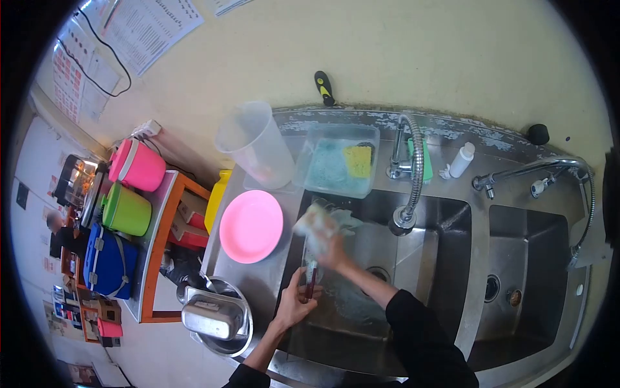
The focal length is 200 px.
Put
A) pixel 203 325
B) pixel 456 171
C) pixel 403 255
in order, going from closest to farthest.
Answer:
1. pixel 203 325
2. pixel 456 171
3. pixel 403 255

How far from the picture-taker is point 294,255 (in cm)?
47.8

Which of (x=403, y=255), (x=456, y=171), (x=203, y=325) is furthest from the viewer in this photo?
(x=403, y=255)

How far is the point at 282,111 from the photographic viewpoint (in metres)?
0.517

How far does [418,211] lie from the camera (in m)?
0.726

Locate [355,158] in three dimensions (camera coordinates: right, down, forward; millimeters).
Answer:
(99, -95, 486)

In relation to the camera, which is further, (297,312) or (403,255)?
(403,255)

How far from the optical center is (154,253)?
67.8 cm

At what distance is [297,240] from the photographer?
492mm

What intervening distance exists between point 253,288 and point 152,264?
0.650 metres

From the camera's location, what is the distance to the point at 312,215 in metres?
0.427

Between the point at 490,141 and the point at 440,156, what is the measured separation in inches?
6.53

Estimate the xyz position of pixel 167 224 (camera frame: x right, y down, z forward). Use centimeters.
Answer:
(-72.8, 13.6, 77.0)

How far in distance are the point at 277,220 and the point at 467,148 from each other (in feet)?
1.600

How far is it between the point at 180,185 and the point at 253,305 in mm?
708

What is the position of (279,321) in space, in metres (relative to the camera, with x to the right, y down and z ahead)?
(-0.071, 0.246, 0.334)

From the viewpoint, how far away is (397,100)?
40.8 centimetres

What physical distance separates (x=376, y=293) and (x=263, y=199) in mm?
363

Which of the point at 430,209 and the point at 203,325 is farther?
the point at 430,209

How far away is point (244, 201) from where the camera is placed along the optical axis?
0.517m

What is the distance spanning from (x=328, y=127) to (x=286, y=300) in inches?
18.15

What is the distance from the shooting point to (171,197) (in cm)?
78.2

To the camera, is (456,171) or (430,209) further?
(430,209)
